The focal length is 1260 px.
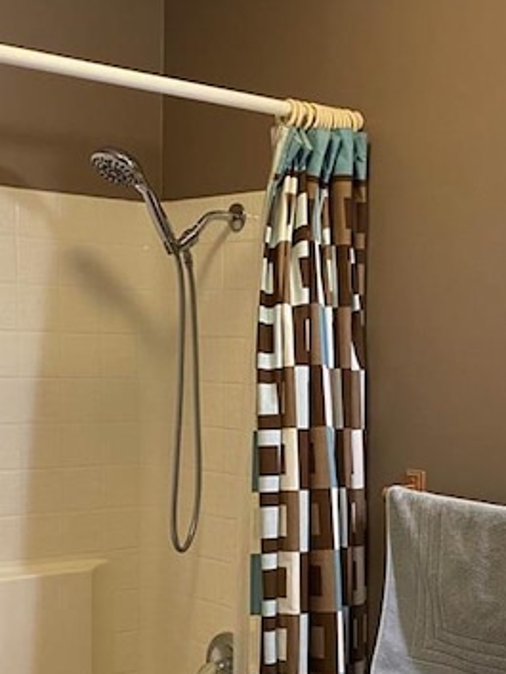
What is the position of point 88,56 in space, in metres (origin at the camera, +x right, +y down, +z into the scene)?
(-0.39, -0.66, 3.16)

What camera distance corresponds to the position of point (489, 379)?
7.90 feet

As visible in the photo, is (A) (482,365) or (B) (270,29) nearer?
(A) (482,365)

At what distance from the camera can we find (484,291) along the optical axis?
243cm

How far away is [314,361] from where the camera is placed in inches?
99.6

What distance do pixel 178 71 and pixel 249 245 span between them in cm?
56

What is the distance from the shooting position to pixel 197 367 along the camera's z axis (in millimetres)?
3063

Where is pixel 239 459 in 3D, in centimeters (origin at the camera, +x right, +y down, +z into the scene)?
(-3, 29, 294)

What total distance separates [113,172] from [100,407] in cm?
60

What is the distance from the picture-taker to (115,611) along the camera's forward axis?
316 cm

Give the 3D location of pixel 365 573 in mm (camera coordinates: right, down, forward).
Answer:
(241, 505, 2645)

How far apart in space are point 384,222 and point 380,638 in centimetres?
86

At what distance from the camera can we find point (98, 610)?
10.3 feet

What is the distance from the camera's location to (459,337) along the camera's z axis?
2.48 metres

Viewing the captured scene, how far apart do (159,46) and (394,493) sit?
1415mm

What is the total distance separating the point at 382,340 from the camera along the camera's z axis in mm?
2647

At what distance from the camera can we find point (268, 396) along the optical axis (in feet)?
8.22

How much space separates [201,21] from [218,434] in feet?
3.25

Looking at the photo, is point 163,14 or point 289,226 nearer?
point 289,226

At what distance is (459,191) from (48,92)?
43.7 inches

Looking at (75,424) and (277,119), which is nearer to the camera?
(277,119)
